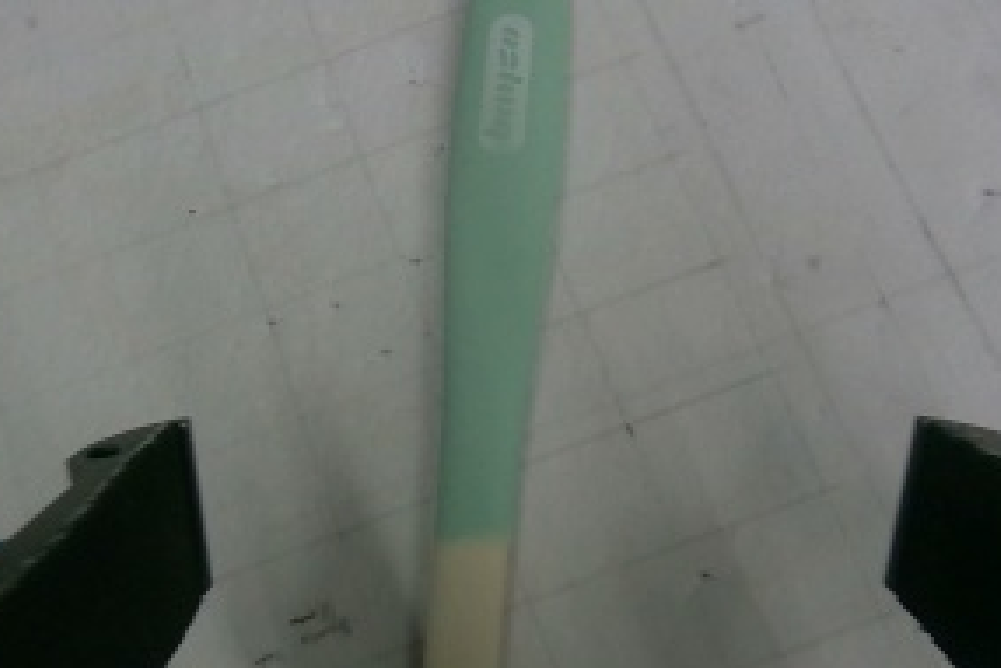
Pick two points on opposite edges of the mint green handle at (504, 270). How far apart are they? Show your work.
Real size ≈ 1.6 cm
Opposite edges: (450, 267), (552, 273)
Apparent size = √((552 − 450)² + (273 − 267)²) = 102 px
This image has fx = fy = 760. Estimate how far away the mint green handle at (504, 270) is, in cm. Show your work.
Distance = focal length × real size / apparent size = 760 × 1.6 / 102 = 11.9 cm
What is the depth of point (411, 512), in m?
0.118
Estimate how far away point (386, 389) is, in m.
0.122
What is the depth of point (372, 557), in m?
0.118
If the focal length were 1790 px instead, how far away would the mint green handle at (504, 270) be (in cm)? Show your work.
Distance = focal length × real size / apparent size = 1790 × 1.6 / 102 = 28.1 cm
